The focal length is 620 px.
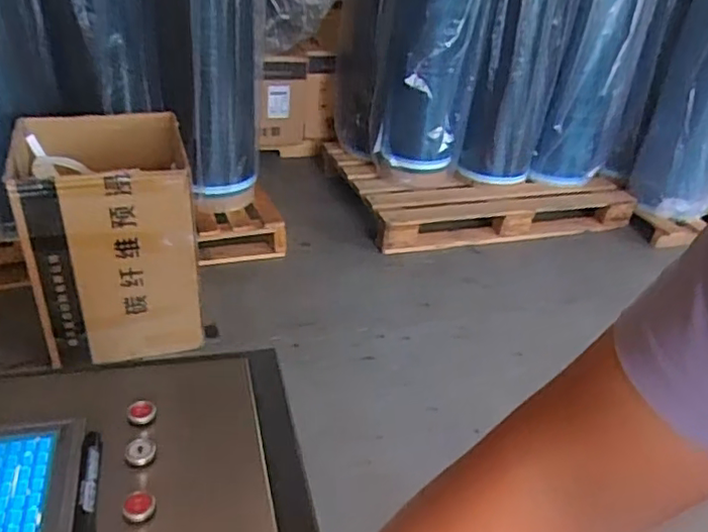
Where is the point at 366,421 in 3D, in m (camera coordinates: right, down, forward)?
(0.035, 0.447, 1.753)

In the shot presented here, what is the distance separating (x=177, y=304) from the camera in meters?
1.844

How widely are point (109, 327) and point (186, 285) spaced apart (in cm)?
24.8

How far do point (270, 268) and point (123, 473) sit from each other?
181.0cm

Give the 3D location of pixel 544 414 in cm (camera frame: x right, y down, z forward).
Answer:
(9.4, 7.3, 30.1)

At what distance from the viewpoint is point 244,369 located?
28.54 inches

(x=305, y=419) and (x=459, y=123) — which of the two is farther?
(x=459, y=123)

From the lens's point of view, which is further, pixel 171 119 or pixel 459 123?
pixel 459 123

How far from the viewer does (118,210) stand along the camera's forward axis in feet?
5.325

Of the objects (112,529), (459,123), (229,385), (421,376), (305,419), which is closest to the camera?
(112,529)

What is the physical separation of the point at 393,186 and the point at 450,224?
32.7 cm

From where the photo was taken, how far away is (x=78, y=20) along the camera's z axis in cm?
208.6

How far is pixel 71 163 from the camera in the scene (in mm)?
2001

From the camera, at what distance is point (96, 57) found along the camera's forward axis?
216.5 cm

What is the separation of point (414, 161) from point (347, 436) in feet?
5.053

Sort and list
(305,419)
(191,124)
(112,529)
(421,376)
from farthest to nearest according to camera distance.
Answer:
(191,124), (421,376), (305,419), (112,529)

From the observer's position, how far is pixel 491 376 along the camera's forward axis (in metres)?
2.010

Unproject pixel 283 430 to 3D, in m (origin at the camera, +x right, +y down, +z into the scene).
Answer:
(-0.077, 0.180, 0.667)

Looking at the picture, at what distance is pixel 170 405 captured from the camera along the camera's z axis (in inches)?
26.14

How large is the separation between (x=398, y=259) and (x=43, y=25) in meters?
1.510

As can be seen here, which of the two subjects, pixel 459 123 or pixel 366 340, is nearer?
pixel 366 340

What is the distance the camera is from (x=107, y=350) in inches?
70.12

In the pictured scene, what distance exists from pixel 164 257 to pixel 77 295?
255mm
